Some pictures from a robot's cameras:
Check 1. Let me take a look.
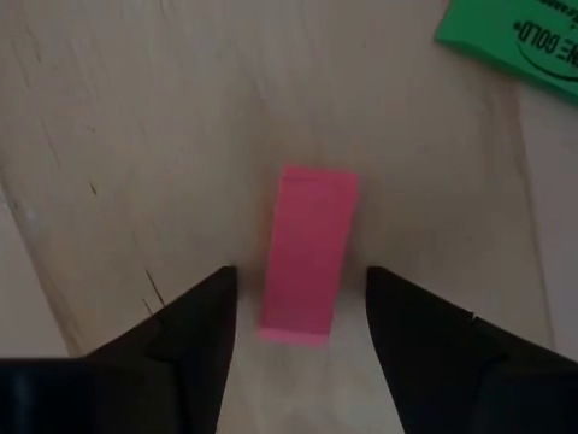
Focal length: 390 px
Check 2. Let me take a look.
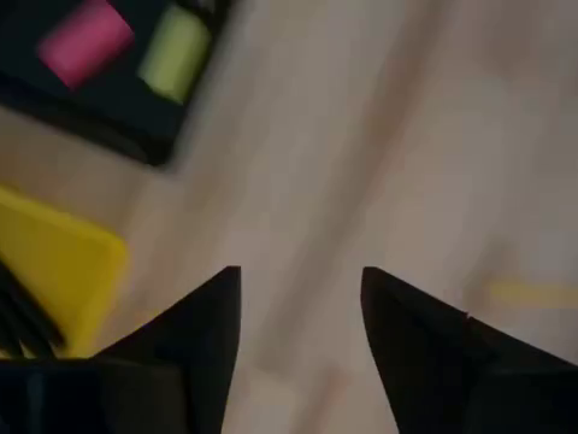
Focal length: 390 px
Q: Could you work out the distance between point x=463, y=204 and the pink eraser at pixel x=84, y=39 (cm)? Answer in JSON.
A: {"result_cm": 27.1}
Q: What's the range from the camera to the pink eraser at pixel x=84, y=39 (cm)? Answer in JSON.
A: {"result_cm": 21.1}
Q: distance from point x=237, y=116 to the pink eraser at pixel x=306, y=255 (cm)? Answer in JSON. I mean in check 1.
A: {"result_cm": 4.0}
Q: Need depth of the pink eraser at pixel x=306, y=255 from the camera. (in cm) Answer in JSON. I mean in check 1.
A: {"result_cm": 10.2}
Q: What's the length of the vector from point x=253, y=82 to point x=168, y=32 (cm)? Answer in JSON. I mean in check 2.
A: {"result_cm": 5.7}
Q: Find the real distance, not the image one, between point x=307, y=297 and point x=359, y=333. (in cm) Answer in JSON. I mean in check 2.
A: {"result_cm": 4.9}
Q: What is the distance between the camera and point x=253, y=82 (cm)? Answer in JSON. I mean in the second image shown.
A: {"result_cm": 24.5}
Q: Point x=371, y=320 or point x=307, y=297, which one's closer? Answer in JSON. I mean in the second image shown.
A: {"result": "point x=371, y=320"}
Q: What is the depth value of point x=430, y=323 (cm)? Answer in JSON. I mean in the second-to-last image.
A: {"result_cm": 7.3}
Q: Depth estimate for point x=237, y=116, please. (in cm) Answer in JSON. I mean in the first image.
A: {"result_cm": 10.0}
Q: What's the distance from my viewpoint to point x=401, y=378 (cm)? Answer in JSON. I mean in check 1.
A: {"result_cm": 8.5}
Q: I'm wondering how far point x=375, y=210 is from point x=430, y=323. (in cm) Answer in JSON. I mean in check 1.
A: {"result_cm": 4.0}
